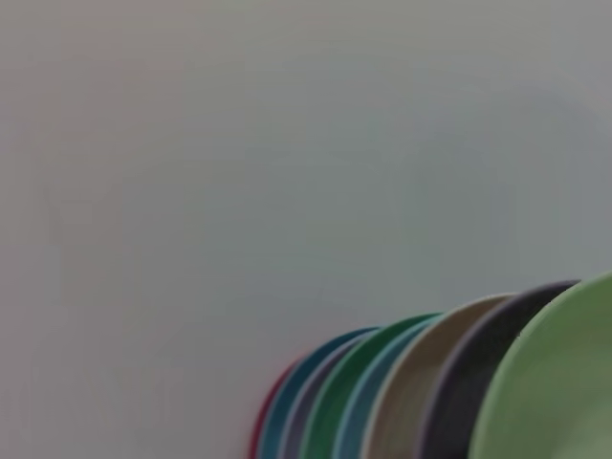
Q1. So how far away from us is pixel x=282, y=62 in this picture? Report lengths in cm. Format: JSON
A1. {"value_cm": 45.5}

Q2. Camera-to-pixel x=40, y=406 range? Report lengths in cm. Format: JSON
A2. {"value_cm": 37.8}

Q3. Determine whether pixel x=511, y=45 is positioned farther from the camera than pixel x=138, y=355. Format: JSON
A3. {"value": true}

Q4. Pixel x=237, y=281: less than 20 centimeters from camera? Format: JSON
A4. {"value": false}

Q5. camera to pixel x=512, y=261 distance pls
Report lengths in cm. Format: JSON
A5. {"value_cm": 44.3}

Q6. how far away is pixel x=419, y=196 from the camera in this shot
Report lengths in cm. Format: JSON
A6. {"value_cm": 44.8}

